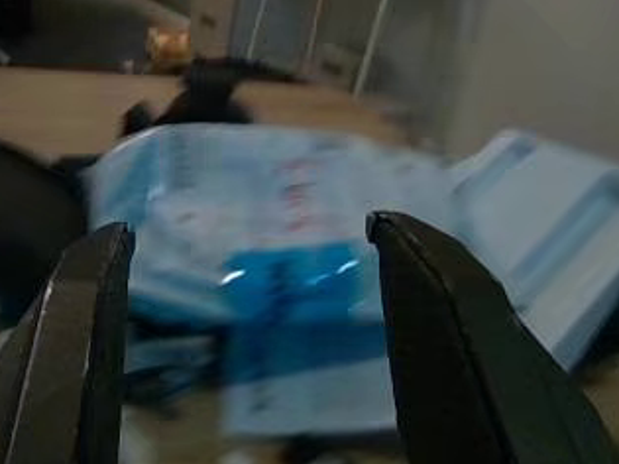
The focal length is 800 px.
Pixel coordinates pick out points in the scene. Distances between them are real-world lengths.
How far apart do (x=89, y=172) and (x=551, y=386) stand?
0.348 metres

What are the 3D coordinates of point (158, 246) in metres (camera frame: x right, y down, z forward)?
(-0.069, 0.007, 0.362)

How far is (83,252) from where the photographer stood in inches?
3.68

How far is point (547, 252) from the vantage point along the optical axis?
1.289 feet

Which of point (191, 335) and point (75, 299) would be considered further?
point (191, 335)

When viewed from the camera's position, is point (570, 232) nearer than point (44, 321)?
No

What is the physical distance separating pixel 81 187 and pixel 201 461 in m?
0.170

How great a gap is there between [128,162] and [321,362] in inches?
5.46

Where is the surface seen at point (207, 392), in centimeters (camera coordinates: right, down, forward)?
(-4.5, 6.8, 35.2)

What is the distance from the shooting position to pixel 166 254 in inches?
14.11

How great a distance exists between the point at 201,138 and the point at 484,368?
0.354 m

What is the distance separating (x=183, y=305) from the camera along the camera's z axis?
1.115 ft

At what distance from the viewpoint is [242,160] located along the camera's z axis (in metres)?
0.412

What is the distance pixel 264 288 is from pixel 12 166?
183 mm

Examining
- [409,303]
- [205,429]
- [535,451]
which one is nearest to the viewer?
[535,451]

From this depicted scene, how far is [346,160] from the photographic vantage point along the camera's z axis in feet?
1.350

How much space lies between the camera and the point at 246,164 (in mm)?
411

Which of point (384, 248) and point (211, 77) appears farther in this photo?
point (211, 77)

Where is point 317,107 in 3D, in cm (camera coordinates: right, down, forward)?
(0.7, -12.1, 77.9)

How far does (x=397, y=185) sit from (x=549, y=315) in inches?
3.40

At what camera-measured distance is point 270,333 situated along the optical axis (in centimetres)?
35.5

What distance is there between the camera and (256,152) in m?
0.418

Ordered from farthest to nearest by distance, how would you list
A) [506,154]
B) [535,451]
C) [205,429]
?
[506,154] → [205,429] → [535,451]
